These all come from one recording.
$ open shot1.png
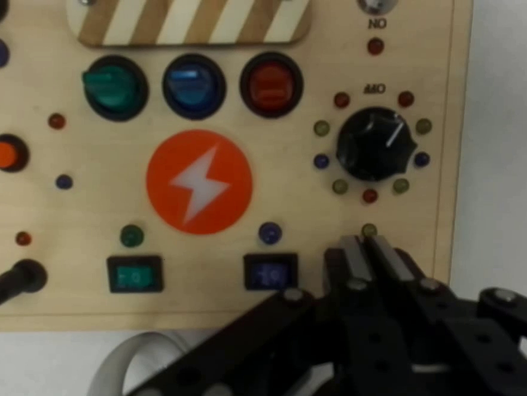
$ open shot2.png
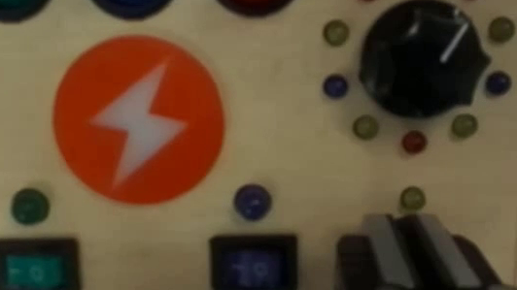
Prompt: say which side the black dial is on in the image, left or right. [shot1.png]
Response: right

